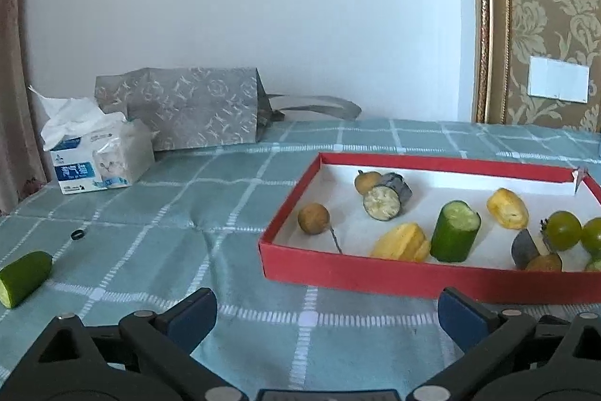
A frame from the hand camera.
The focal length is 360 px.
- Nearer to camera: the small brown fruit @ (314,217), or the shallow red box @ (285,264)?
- The shallow red box
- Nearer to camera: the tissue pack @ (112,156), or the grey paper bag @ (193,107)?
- The tissue pack
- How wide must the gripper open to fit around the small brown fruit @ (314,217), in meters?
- 0.027 m
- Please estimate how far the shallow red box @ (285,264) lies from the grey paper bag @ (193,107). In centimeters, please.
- 36.7 cm
